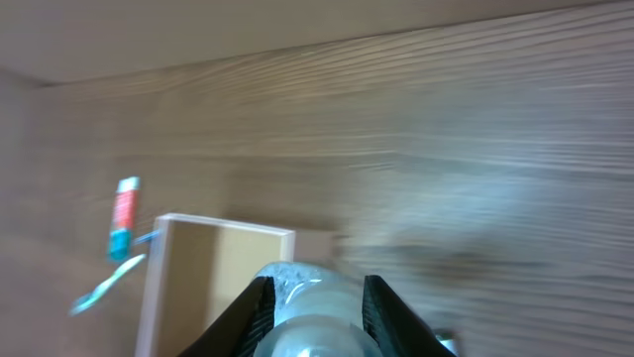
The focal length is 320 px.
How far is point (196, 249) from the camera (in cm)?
44.4
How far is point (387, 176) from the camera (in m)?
0.382
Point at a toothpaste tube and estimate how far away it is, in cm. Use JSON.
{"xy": [129, 184], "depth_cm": 60.8}
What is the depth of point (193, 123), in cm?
55.3
